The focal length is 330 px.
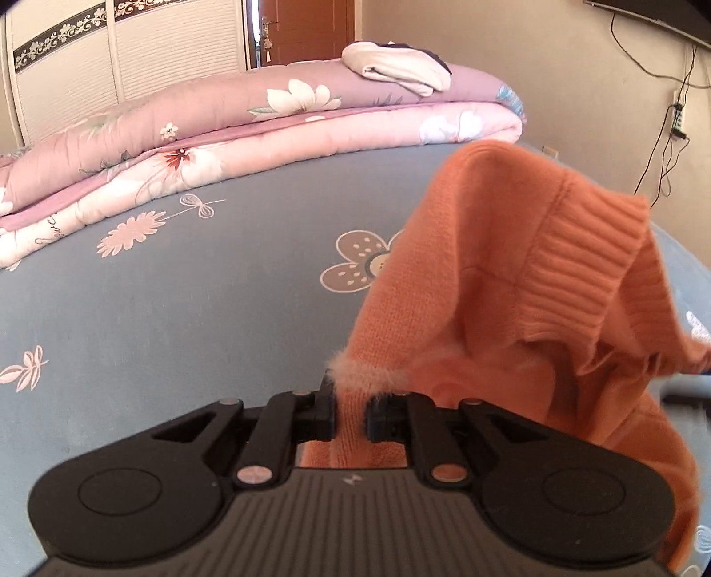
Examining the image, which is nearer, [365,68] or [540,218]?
[540,218]

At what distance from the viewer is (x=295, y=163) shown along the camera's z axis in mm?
655

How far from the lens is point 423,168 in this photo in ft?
2.07

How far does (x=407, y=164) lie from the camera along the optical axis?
644 millimetres

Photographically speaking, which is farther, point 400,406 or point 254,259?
point 254,259

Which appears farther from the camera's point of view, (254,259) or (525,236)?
(254,259)

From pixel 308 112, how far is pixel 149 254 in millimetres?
421

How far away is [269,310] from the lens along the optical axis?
0.36m

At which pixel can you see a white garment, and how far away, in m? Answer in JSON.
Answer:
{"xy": [396, 67], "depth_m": 0.593}

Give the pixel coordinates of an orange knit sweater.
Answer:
(511, 289)

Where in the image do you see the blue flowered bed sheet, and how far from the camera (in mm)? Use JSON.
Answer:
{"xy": [178, 311], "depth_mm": 360}

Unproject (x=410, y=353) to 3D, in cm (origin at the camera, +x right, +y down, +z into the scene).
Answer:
(2.0, 1.9, 11.4)

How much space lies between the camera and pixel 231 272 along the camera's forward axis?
1.338ft

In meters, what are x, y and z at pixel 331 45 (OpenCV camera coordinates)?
(-0.175, -2.107, 2.171)

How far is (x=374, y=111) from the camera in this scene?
0.66m

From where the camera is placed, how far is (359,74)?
598mm

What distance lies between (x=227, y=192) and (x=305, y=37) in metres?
2.36

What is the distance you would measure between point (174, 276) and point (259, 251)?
0.405 ft

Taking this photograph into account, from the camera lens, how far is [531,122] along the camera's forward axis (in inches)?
51.78

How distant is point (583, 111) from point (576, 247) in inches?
60.15
